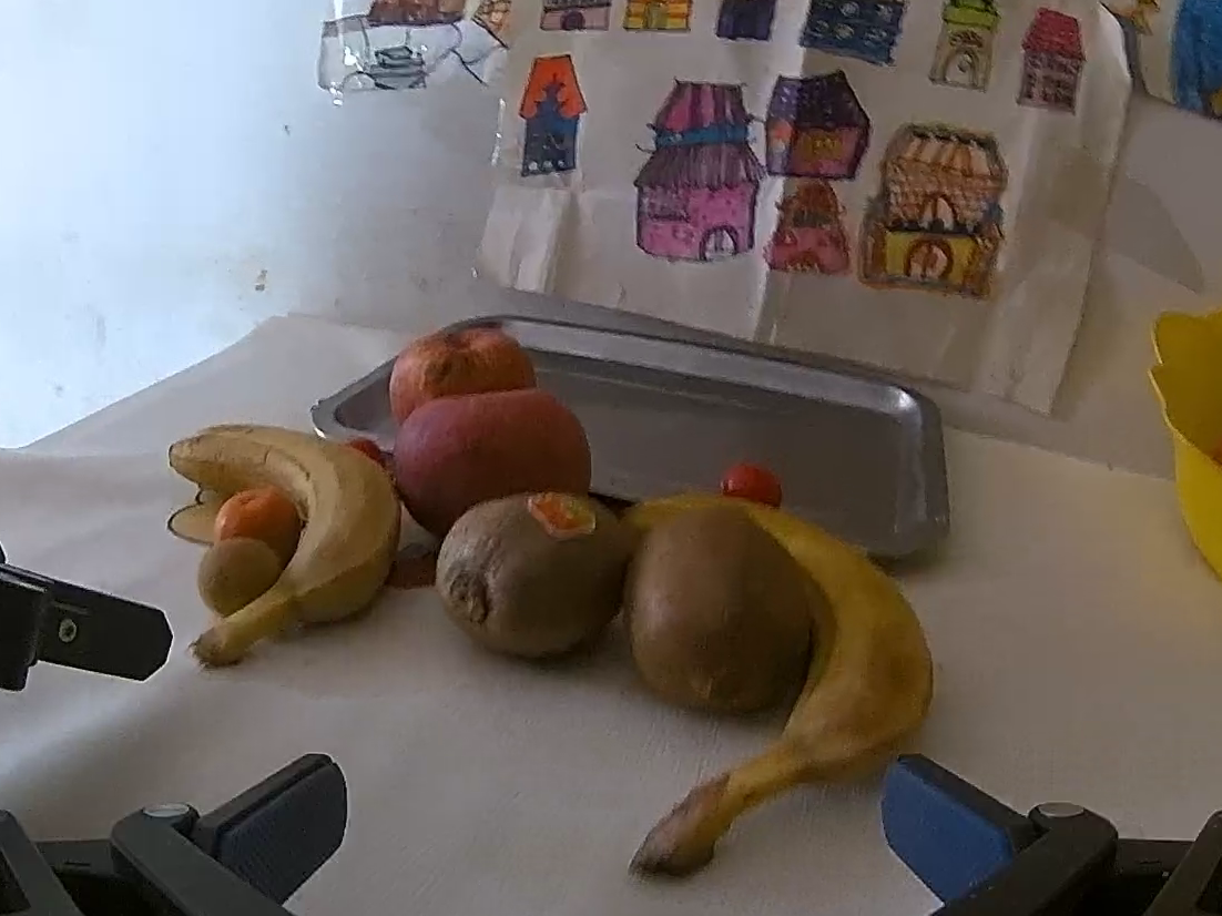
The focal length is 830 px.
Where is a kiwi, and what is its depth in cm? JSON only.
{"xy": [718, 606], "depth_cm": 22.8}
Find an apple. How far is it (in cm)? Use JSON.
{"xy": [471, 360], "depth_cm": 35.9}
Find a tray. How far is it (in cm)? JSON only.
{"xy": [669, 410], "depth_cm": 46.2}
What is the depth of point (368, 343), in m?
0.536
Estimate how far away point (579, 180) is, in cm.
48.3
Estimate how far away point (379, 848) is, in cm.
19.2
